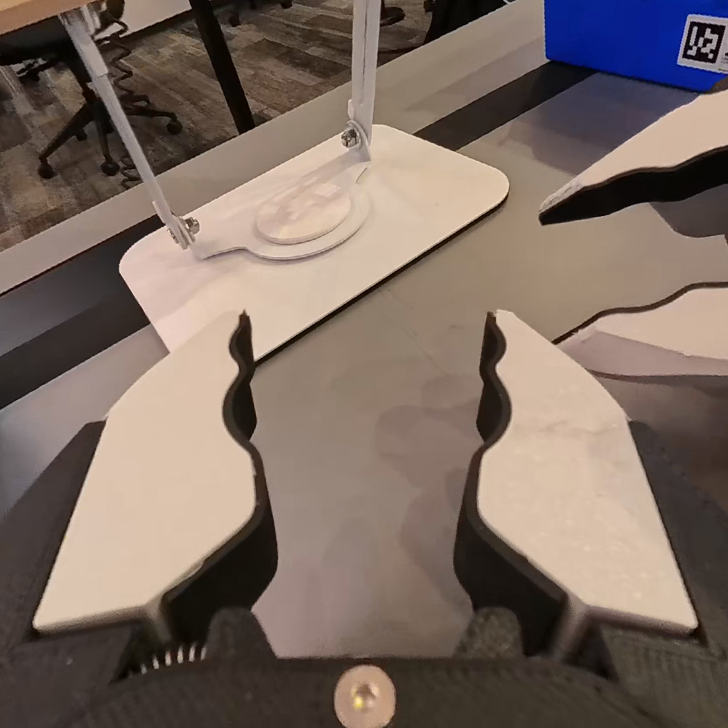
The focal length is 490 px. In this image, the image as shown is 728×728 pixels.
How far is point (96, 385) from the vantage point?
26.6 cm

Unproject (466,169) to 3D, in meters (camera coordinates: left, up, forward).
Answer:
(-0.068, 0.129, 0.321)

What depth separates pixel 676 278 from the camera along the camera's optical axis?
0.758 ft

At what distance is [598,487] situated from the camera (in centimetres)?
7.6

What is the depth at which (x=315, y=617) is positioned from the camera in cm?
17.0

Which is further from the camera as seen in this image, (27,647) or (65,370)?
(65,370)

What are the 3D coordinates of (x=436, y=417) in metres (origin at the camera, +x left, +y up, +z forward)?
(-0.031, -0.022, 0.210)

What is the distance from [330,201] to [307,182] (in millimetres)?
43

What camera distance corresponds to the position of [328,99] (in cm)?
44.9

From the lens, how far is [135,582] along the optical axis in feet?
0.21

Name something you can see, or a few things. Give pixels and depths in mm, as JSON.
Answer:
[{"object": "grey table", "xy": [353, 499], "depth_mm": 194}, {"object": "tag", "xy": [717, 45], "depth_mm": 302}]

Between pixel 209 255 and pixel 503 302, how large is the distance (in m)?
0.18

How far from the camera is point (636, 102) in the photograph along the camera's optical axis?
13.35 inches

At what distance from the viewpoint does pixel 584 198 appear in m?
0.16

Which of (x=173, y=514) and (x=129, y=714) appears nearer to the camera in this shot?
(x=129, y=714)

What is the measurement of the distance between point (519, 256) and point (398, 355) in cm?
9.0

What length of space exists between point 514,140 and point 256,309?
0.21 metres
